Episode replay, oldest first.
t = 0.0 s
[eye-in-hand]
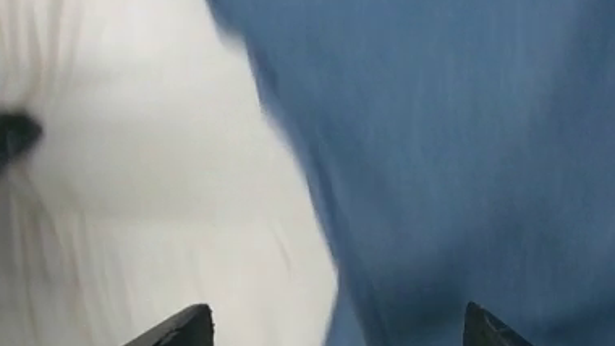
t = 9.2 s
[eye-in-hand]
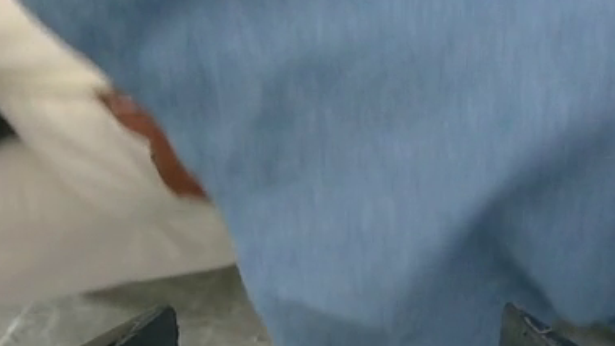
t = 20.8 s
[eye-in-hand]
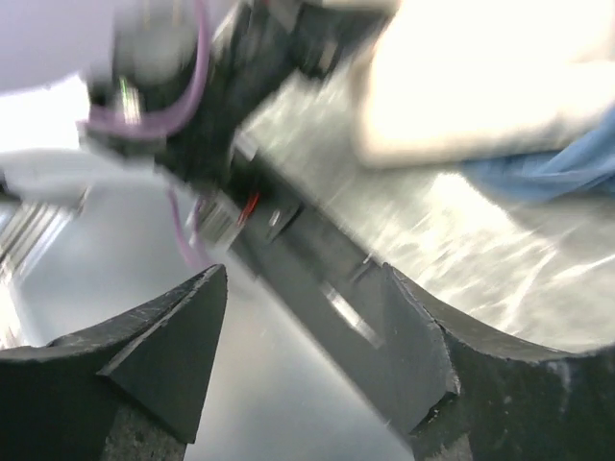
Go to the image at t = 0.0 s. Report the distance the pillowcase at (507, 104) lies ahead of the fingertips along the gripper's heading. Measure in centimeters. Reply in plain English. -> About 7.2 cm along the axis.
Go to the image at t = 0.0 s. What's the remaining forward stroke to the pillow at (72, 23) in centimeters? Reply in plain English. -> Close to 16.5 cm.
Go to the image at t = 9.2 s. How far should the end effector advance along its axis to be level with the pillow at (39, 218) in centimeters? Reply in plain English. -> About 6.3 cm along the axis.
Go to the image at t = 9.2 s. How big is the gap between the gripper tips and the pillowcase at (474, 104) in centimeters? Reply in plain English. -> Looks like 6.4 cm.
